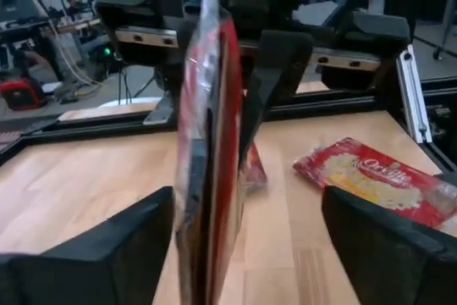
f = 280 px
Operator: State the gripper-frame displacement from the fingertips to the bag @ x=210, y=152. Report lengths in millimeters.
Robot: left 14 millimeters; up 32 millimeters; back 31 millimeters
